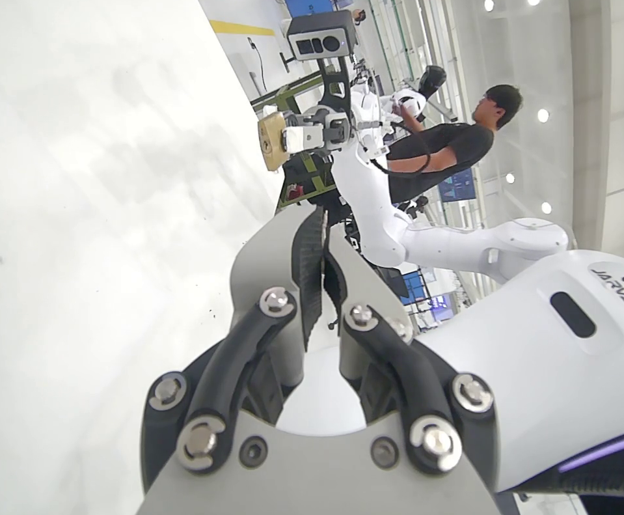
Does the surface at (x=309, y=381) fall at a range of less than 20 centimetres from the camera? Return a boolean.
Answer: False
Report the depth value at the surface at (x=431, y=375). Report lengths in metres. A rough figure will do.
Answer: 0.07
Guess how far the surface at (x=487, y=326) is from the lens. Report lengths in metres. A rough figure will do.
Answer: 0.41
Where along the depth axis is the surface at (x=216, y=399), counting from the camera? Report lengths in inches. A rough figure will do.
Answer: 3
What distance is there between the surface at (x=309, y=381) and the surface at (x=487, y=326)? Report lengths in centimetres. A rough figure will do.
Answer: 26
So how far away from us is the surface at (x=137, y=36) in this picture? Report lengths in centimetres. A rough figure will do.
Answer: 38
